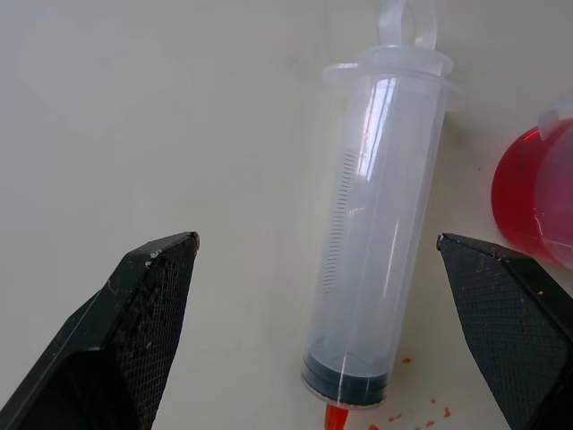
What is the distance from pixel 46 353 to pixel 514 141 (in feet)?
0.632

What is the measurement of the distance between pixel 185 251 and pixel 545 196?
0.139 metres

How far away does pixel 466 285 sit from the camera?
0.087m

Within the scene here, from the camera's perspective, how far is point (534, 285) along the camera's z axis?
0.067 metres

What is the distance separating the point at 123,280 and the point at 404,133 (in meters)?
0.113

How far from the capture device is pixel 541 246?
0.486 ft

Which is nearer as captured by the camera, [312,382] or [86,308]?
[86,308]

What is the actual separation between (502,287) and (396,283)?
74 millimetres

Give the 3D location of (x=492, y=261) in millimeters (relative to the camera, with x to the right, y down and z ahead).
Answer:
(46, 10, 77)

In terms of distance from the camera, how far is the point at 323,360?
0.151 m

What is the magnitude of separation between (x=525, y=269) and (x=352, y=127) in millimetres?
95

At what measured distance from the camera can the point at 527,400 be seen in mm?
65

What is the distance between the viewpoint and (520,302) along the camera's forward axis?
0.220 feet

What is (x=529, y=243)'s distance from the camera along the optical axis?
0.154 metres

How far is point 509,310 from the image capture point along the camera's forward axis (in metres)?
0.070

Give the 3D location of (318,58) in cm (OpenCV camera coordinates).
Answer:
(1.5, -7.1, 15.9)

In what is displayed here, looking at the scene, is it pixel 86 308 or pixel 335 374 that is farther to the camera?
pixel 335 374

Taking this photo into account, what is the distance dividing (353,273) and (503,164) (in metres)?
0.088

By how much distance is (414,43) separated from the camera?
150 millimetres

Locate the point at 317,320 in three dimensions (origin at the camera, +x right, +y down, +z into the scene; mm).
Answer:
(14, 47, 158)

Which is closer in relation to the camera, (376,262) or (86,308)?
(86,308)
